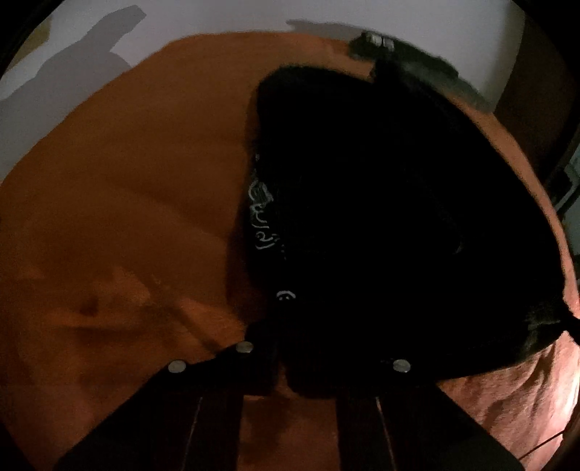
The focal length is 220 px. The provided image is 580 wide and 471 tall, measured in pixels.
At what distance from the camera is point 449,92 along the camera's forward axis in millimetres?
439

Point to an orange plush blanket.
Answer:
(120, 202)

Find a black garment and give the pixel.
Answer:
[362,202]

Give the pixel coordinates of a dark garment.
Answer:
[386,199]

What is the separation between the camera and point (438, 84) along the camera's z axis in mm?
440

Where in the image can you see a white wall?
(217,18)
